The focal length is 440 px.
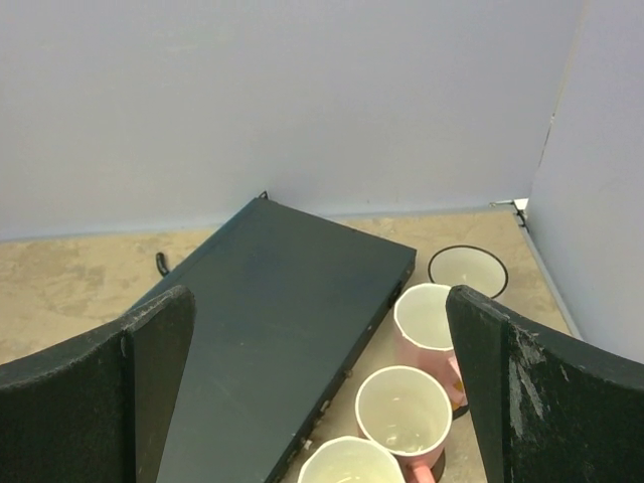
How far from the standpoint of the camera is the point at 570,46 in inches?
23.03

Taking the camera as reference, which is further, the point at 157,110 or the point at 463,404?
the point at 157,110

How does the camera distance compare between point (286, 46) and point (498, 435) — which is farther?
point (286, 46)

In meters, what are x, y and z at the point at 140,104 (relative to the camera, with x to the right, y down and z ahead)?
(-0.266, -0.201, 0.641)

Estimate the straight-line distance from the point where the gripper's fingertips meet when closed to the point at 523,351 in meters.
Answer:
0.072

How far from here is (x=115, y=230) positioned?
0.778 m

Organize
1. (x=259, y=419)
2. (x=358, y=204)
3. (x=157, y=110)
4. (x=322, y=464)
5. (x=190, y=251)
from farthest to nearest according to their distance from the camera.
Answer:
(x=358, y=204), (x=190, y=251), (x=157, y=110), (x=259, y=419), (x=322, y=464)

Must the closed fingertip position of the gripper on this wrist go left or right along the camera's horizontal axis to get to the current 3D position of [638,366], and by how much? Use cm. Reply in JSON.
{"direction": "right", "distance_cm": 6.0}

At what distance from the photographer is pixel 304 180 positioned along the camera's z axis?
2.386 ft

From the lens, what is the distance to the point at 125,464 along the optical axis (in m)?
0.097

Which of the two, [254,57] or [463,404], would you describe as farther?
[254,57]

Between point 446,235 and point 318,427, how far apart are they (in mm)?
361

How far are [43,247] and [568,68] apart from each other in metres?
0.875

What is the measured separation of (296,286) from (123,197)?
14.74 inches

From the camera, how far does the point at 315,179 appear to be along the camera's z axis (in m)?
0.727

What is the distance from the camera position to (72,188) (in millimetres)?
735

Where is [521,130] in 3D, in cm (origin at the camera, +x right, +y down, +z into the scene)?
(30.6, -17.1, 66.8)

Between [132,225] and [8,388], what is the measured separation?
773 millimetres

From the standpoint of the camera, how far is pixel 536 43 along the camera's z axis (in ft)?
1.917

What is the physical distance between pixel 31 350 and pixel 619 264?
2.492 ft

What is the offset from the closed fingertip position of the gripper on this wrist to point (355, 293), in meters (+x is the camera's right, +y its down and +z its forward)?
(0.044, 0.049, 0.411)

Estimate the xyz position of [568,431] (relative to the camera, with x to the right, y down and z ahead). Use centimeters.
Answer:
(4.4, 3.4, 7.6)

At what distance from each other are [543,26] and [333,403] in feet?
1.800

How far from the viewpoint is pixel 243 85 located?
0.623 meters

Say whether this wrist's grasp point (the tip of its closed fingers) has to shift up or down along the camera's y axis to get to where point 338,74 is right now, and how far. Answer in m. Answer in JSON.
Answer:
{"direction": "up", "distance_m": 0.250}

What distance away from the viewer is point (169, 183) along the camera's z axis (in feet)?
2.395

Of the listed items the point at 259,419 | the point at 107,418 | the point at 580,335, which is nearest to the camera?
the point at 107,418
